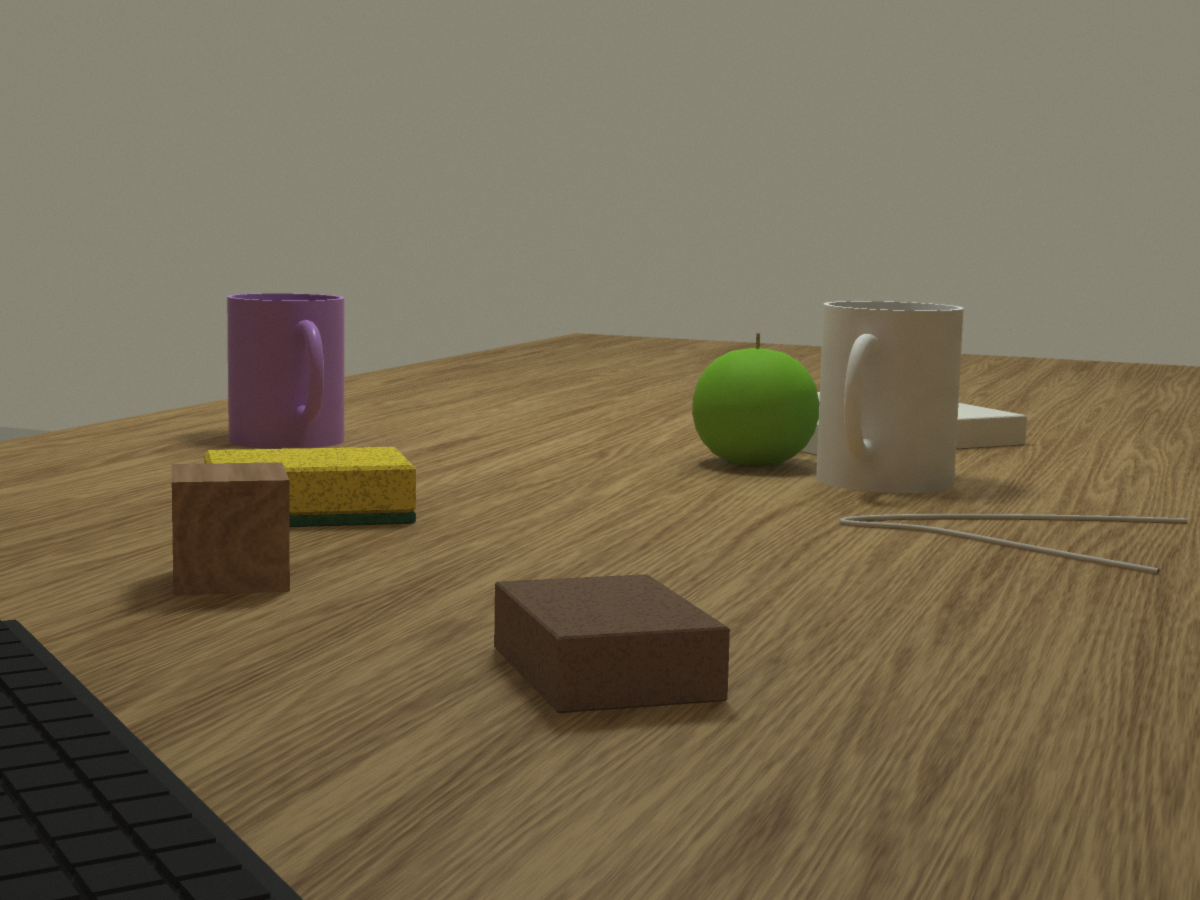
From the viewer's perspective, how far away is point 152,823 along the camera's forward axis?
0.436 metres

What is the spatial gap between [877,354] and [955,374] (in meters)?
0.055

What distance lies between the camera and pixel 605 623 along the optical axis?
1.982 feet

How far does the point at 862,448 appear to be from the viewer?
3.342 feet

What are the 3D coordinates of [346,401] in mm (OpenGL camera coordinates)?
(-208, 40, -1421)

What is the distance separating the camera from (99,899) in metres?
0.387

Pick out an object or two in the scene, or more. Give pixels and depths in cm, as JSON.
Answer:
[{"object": "sponge", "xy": [339, 483], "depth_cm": 89.9}, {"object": "box", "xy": [610, 643], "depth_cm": 59.0}]

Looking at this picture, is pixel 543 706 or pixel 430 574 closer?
pixel 543 706

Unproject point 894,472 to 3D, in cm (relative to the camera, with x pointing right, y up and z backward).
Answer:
(17.7, -1.4, -103.9)

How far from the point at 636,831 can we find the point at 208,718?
0.169m

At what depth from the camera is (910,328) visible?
3.368 feet

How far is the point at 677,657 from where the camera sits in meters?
0.599

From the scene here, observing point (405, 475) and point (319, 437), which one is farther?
point (319, 437)

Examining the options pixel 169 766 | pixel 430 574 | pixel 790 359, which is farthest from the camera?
pixel 790 359

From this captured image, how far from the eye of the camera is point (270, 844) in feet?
1.531

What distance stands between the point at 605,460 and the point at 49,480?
1.147 feet

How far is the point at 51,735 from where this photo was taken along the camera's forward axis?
1.642 ft

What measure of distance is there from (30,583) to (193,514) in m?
0.085
